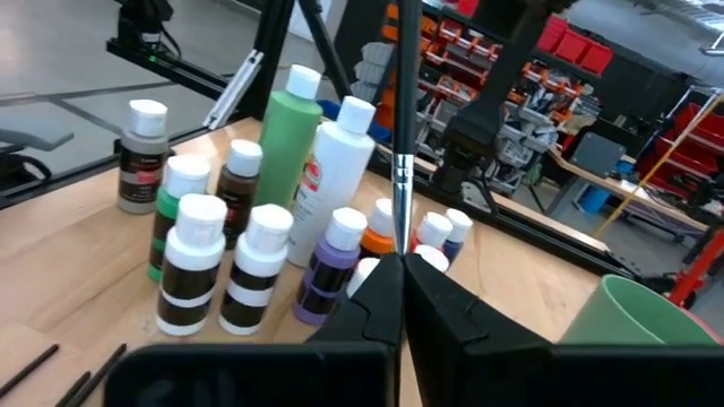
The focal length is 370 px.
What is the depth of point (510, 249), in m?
0.576
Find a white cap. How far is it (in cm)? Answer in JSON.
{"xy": [149, 111], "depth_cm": 29.6}
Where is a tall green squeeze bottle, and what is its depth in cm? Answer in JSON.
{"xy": [292, 114], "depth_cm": 32.5}
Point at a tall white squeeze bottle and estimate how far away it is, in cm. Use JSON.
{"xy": [343, 147], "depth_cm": 30.1}
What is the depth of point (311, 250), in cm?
34.6
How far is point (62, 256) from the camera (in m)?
0.268
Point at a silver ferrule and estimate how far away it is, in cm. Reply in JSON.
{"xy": [403, 159], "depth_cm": 10.2}
